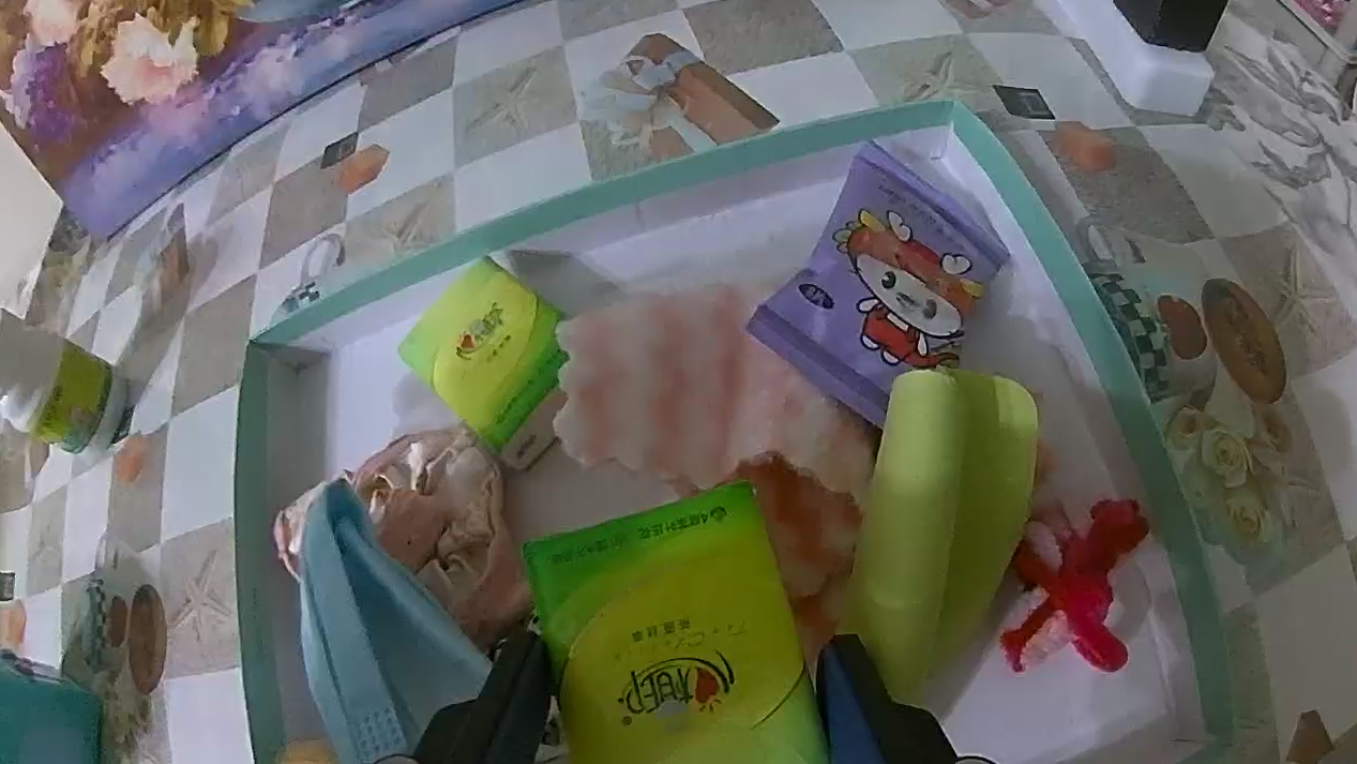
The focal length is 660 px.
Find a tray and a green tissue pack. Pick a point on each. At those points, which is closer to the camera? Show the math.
Tray: at (328, 388), depth ≈ 24.3 cm
Green tissue pack: at (684, 692), depth ≈ 11.0 cm
Compare the depths: 11.0 < 24.3
Answer: green tissue pack
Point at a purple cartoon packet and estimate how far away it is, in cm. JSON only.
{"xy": [892, 281], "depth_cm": 16.1}
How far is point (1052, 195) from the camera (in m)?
0.209
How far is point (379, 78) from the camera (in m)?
0.314
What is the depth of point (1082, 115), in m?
0.219
